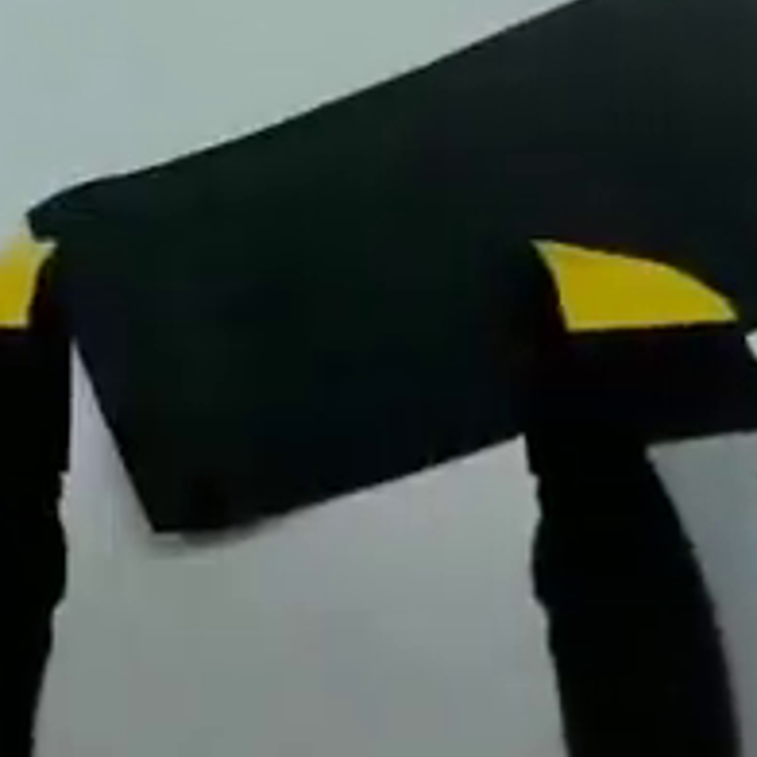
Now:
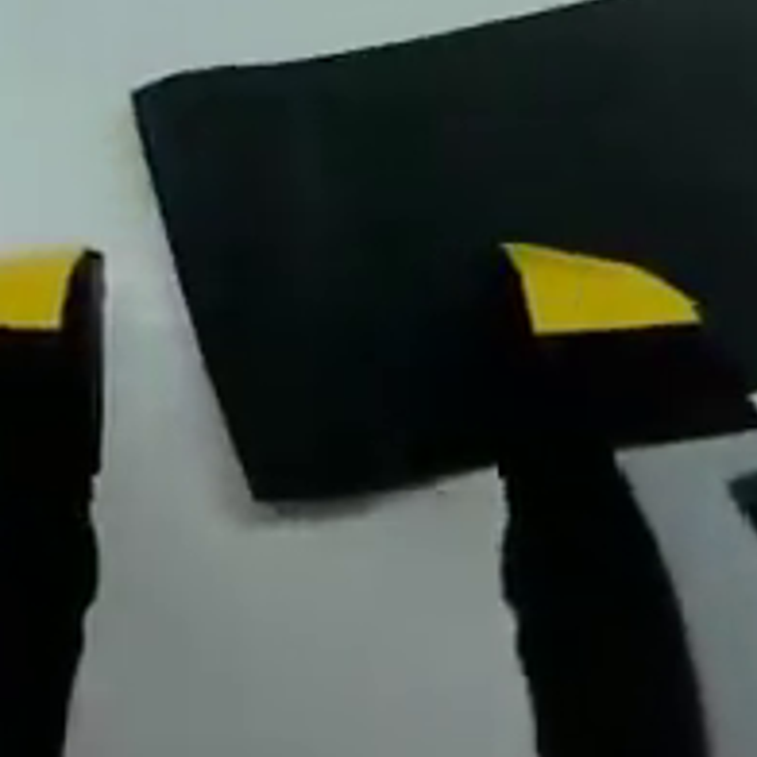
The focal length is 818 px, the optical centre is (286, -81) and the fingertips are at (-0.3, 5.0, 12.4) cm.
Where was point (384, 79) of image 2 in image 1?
[267, 162]
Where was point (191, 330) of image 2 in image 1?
[105, 431]
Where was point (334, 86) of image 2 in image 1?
[217, 179]
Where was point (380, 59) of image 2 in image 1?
[260, 143]
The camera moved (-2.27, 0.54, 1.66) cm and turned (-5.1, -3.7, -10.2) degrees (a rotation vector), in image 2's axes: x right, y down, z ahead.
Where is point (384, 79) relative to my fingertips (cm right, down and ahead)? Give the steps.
Same point in image 1: (267, 162)
Lens distortion: small
Without the rotation = (267, 162) rotated by (5.1, 3.7, 10.2) degrees = (284, 82)
Parallax in x = 284 − 384 = -100 px
Pixels from centre = 284 − 286 = -2 px
Depth = (focal length × move right − pixels from centre × move ahead) ÷ parallax = (818 × (-2.27) − (-2) × 1.66) ÷ (-100) = (-1856.86 − (-3.32)) ÷ (-100) = -1853.54 ÷ (-100) = 18.5 cm
Right of the camera = (x − centre x) × depth ÷ focal length = (384 − 286) × 18.5 ÷ 818 = 2.2 cm
Down from the camera = (y − centre y) × depth ÷ focal length = (79 − (-81)) × 18.5 ÷ 818 = 3.6 cm
Offset = (right, down, depth) − fingertips = (2.2, 3.6, 18.5) − (-0.3, 5.0, 12.4) = (2.5, -1.4, 6.1) cm
Would closing now pinch that exact spot? no
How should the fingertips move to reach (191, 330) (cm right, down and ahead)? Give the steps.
Same point in image 1: (105, 431)
Lens distortion: too large to triangulate
Depth ≈ 13.2 cm
Right of the camera ≈ -1.7 cm
Down from the camera ≈ 7.3 cm
Offset = (right, down, depth) − fingertips = (-1.7, 7.3, 13.2) − (-0.3, 5.0, 12.4) = (-1.4, 2.3, 0.8) cm
Would closing now pinch that exact spot? no
